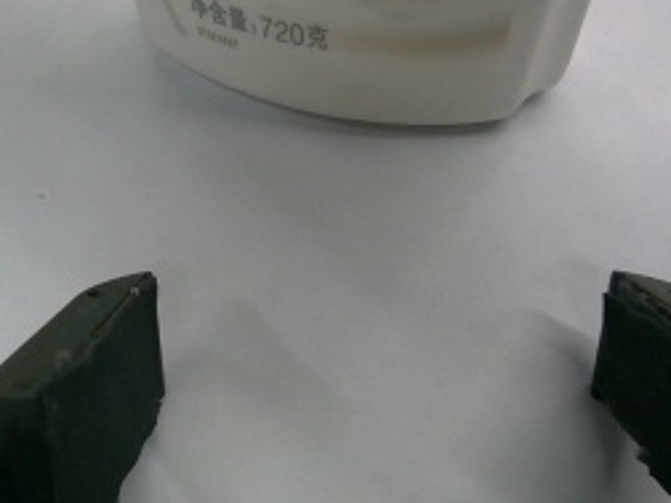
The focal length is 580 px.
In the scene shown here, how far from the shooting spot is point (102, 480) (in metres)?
0.069

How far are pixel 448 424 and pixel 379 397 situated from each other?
0.013 meters

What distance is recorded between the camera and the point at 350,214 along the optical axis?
4.71 inches

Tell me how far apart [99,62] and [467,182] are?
0.092 m

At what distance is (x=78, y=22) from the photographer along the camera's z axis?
0.485 feet

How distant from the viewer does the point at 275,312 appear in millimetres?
109

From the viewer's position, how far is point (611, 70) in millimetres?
140

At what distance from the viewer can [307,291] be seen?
11.1 cm

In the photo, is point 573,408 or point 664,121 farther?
point 664,121

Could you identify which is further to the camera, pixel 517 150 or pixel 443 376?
pixel 517 150

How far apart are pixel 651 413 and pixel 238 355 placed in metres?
0.066

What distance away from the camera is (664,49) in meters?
0.143

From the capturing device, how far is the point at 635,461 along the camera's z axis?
0.301 feet

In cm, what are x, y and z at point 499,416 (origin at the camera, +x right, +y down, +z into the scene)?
(2.8, 2.9, 9.9)

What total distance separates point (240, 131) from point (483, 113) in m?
0.053

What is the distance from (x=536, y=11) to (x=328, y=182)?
0.050 metres

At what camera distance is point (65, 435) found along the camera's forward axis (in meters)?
0.062

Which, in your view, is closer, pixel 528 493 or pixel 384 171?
pixel 528 493

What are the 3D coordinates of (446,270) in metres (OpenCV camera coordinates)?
(0.022, 0.004, 0.113)

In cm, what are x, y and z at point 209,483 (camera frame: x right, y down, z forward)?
(-2.1, 3.8, 9.4)
